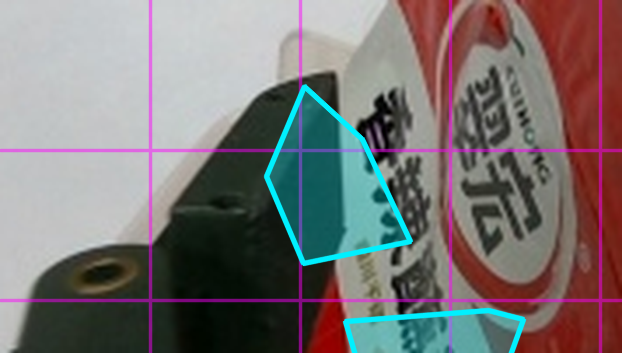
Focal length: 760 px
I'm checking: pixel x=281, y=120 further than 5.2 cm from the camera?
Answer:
yes
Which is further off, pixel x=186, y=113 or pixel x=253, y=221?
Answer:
pixel x=186, y=113
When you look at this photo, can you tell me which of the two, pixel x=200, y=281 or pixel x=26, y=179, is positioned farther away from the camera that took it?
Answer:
pixel x=26, y=179
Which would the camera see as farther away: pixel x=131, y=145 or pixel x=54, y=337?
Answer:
pixel x=131, y=145
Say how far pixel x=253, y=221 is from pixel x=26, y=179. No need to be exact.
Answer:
30 cm
